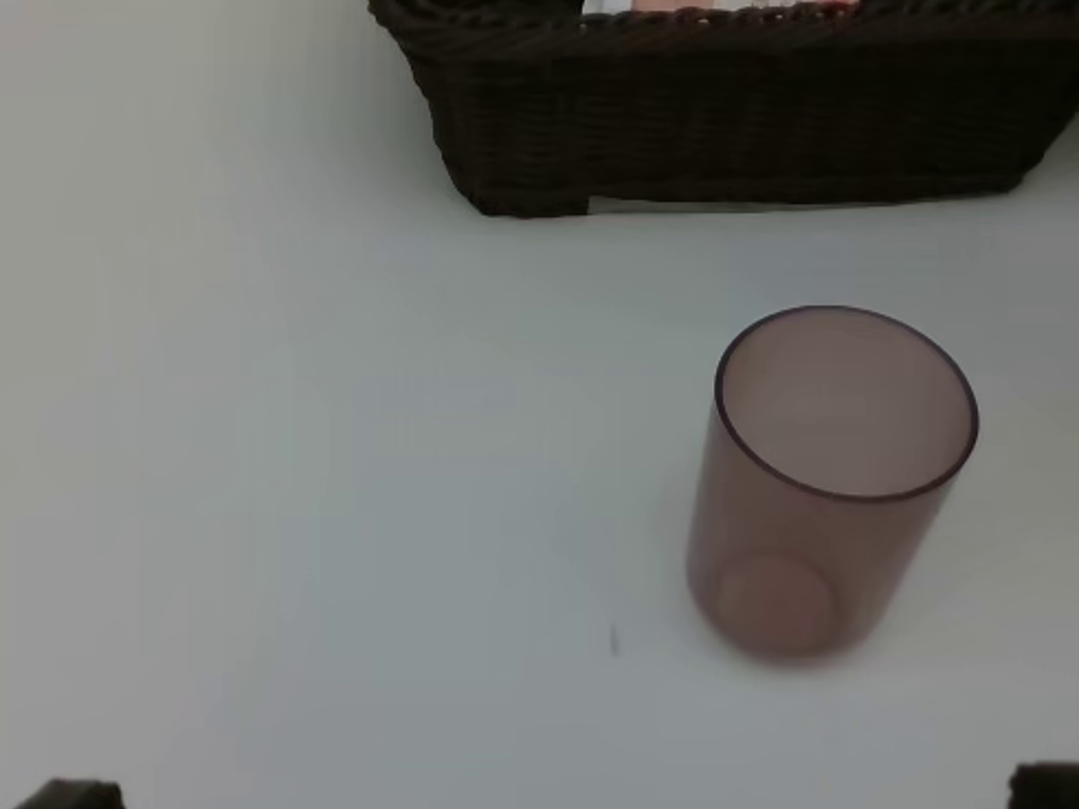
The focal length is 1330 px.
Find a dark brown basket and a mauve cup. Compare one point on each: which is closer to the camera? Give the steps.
Dark brown basket: at (895, 97), depth ≈ 49.0 cm
Mauve cup: at (847, 416), depth ≈ 38.8 cm
Compare the depths: 38.8 < 49.0
Closer: mauve cup
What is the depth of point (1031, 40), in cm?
46.3
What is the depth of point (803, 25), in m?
0.454
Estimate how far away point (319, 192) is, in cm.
53.4
